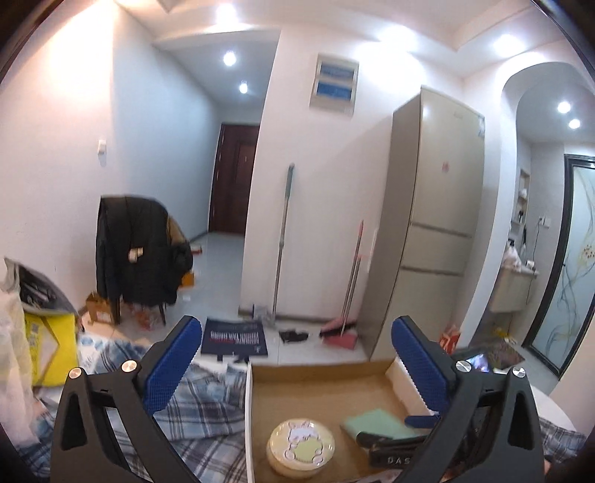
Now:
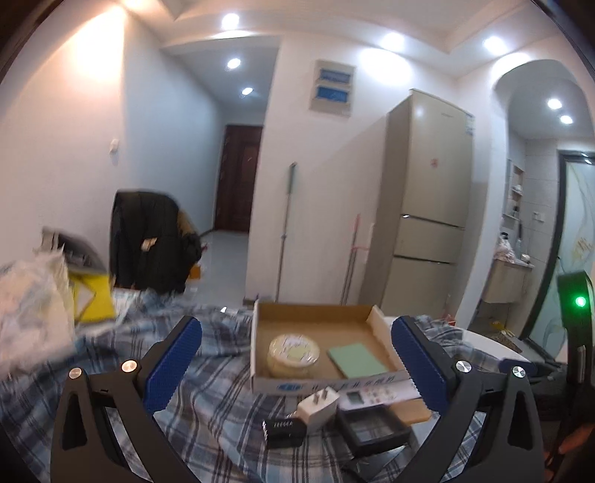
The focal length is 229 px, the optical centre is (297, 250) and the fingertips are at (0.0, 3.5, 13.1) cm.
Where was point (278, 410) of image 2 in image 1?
out of view
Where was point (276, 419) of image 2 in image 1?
out of view
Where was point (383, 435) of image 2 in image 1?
out of view
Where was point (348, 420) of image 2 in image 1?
out of view
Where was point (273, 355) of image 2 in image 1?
[276, 455]
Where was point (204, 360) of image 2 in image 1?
[188, 443]
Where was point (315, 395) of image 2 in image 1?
out of view
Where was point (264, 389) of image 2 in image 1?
out of view
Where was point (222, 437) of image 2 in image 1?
out of view
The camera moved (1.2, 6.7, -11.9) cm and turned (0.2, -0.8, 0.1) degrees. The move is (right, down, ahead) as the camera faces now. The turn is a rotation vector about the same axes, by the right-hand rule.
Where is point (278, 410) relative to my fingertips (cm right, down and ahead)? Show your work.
Match in image 1: out of view, so can't triangulate
Depth ≈ 23.2 cm
Right of the camera ≈ -2.3 cm
Down from the camera ≈ 19.8 cm
Offset = (right, down, depth) - fingertips = (-2.3, 19.8, 23.2) - (0.0, 3.5, 13.1) = (-2.3, 16.3, 10.1) cm
Would closing now pinch that exact spot? no
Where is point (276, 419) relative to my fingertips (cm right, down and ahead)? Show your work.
Match in image 1: out of view, so can't triangulate
Depth ≈ 19.5 cm
Right of the camera ≈ -2.2 cm
Down from the camera ≈ 18.0 cm
Offset = (right, down, depth) - fingertips = (-2.2, 18.0, 19.5) - (0.0, 3.5, 13.1) = (-2.2, 14.5, 6.4) cm
Would closing now pinch that exact spot? no
